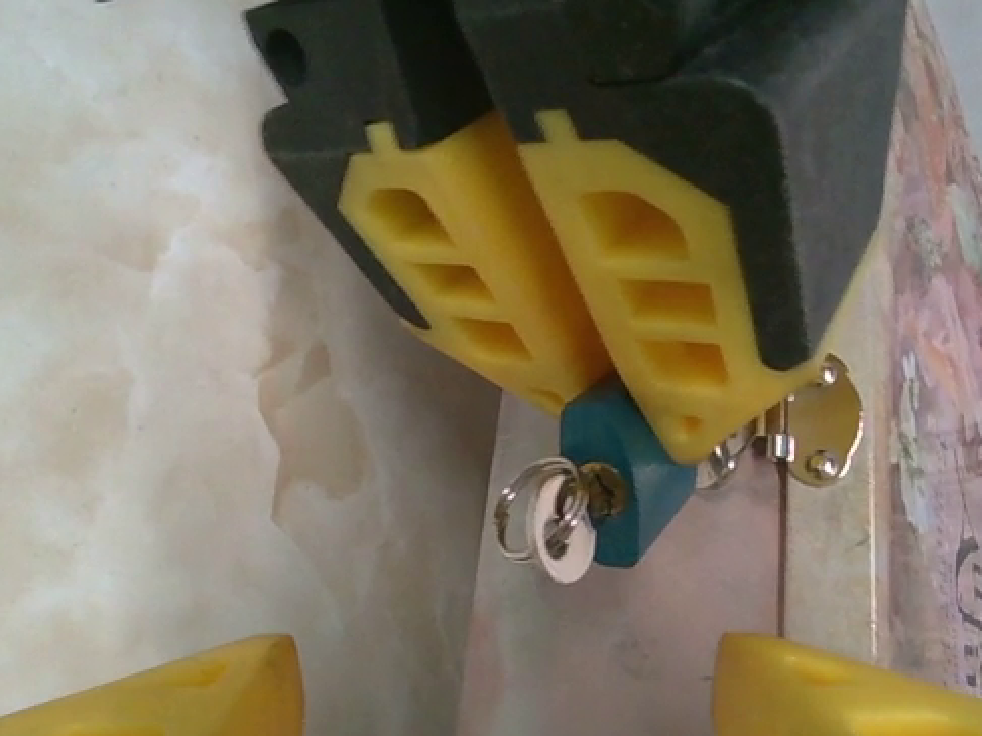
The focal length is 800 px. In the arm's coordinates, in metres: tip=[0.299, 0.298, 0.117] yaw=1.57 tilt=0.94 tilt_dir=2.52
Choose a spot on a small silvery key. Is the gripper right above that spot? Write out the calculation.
Small silvery key: at (567, 539)
Going straight down, the gripper lands at: (207, 637)
Gap right in the image ≈ 0.013 m
Gap up in the image ≈ 0.016 m
Image right, in the arm's axes = (cos(yaw), sin(yaw)) = (cos(1.57), sin(1.57)) = (0.001, 1.000)
Image up, in the arm's axes = (-sin(yaw), cos(yaw)) = (-1.000, 0.001)
Move = gap right × image right + gap up × image up = 0.013 × (0.001, 1.000) + 0.016 × (-1.000, 0.001) = (-0.016, 0.013) m
Goal = tip + move = (0.299, 0.298) + (-0.016, 0.013) = (0.283, 0.311) m
Length of the move = √((-0.016)² + 0.013²) = 0.021 m
Lined up (within 0.02 m)? 0.021 ≥ 0.02, so no
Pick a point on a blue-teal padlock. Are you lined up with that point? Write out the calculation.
Blue-teal padlock: at (630, 482)
Going straight down, the gripper lands at: (207, 637)
Gap right in the image ≈ 0.020 m
Gap up in the image ≈ 0.024 m
Image right, in the arm's axes = (cos(yaw), sin(yaw)) = (cos(1.57), sin(1.57)) = (0.001, 1.000)
Image up, in the arm's axes = (-sin(yaw), cos(yaw)) = (-1.000, 0.001)
Move = gap right × image right + gap up × image up = 0.020 × (0.001, 1.000) + 0.024 × (-1.000, 0.001) = (-0.024, 0.020) m
Goal = tip + move = (0.299, 0.298) + (-0.024, 0.020) = (0.275, 0.318) m
Length of the move = √((-0.024)² + 0.020²) = 0.031 m
Lined up (within 0.02 m)? 0.031 ≥ 0.02, so no
